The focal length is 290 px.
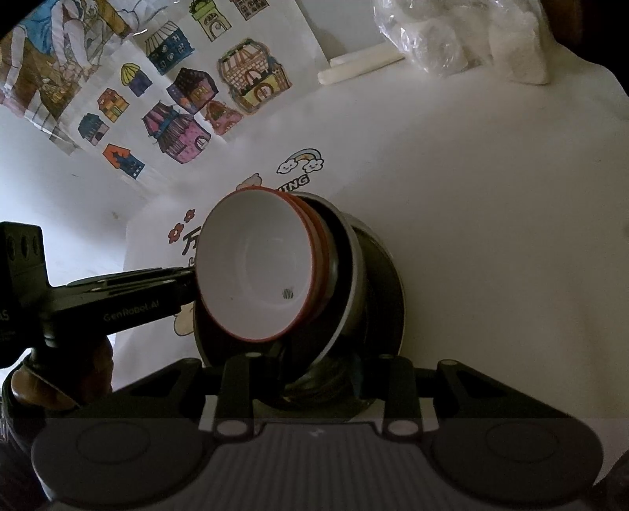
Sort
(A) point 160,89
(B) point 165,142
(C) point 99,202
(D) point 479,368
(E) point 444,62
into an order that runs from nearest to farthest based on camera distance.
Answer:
(D) point 479,368 < (E) point 444,62 < (A) point 160,89 < (B) point 165,142 < (C) point 99,202

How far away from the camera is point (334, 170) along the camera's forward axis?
272 mm

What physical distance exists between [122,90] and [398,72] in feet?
1.204

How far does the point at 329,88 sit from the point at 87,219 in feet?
1.615

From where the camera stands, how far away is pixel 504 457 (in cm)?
3.9

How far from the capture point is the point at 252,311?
0.153m

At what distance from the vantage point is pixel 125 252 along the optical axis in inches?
16.58

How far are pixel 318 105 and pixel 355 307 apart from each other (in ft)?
0.987

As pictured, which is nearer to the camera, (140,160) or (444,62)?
(444,62)

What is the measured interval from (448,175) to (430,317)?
0.391ft

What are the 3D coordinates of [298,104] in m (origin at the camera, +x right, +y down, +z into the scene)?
(-0.027, -0.229, 0.350)

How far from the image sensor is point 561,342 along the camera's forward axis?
0.132m

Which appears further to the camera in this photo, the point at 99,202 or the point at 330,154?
the point at 99,202

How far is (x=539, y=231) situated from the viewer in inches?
6.45

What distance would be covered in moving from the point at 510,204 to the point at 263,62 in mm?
336

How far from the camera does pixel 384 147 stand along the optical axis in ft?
0.838

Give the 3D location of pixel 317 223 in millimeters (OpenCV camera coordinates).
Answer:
(0, -24, 141)

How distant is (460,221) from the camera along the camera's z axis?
7.74 inches

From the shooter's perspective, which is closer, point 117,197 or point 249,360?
point 249,360

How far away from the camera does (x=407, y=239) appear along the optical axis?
21.1 cm

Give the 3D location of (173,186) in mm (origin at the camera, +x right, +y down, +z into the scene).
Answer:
(-231, -137, 413)

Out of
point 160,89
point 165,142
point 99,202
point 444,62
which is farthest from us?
point 99,202

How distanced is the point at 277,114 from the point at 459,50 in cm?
25.4
